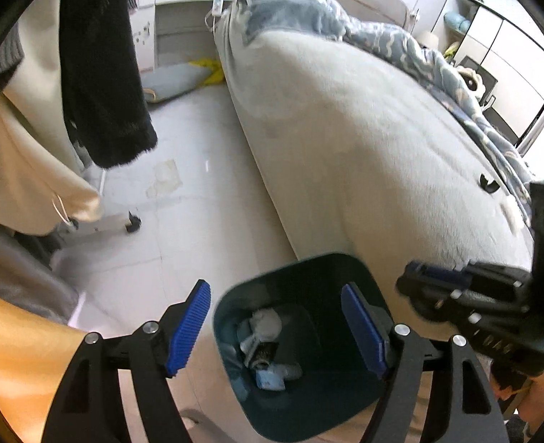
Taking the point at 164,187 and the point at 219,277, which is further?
the point at 164,187

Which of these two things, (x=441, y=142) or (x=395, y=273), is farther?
(x=441, y=142)

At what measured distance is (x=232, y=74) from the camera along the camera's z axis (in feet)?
2.445

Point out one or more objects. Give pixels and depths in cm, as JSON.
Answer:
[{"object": "dark teal bin", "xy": [352, 263], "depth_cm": 29.1}, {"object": "grey bed", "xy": [367, 150], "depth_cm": 27.6}]

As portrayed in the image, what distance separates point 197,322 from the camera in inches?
3.58

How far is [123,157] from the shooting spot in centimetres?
29.7

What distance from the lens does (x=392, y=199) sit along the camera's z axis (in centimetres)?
24.4

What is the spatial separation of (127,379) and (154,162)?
0.689 meters

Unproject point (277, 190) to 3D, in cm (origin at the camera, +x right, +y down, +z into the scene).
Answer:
(1.4, -7.4, 53.5)

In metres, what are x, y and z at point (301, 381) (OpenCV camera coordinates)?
(0.063, 0.352, 0.389)

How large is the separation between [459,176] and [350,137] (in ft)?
0.589

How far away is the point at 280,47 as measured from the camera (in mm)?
469

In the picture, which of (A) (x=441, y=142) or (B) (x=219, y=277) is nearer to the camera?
(A) (x=441, y=142)

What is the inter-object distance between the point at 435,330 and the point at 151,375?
275mm

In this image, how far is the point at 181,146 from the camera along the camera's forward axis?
74.8cm

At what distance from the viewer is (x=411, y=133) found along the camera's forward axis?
26.2 cm

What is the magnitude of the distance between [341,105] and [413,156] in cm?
14.8

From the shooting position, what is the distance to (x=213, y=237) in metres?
0.586
